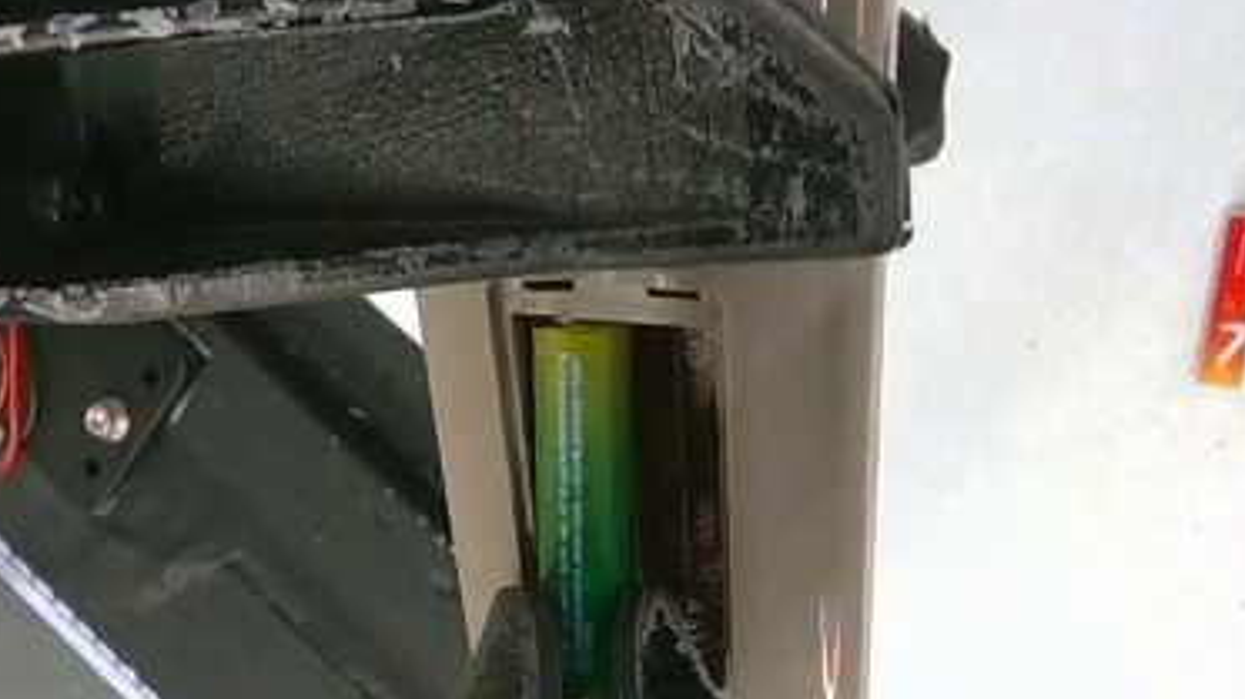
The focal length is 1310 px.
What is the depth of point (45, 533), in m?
0.458
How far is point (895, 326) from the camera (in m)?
0.361
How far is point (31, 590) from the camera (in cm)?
46.5
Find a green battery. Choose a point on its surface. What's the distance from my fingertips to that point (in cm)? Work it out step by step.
Where the fingertips would meet: at (593, 618), depth ≈ 14.9 cm
Green battery: at (577, 359), depth ≈ 13.3 cm
Ahead = object depth − fingertip depth = 13.3 − 14.9 = -1.6 cm
Right of the fingertips ≈ -0.1 cm
Down from the fingertips ≈ -2.8 cm
Total distance = √(ahead² + right² + down²) = √((-1.6)² + (-0.1)² + (-2.8)²) = 3.2 cm
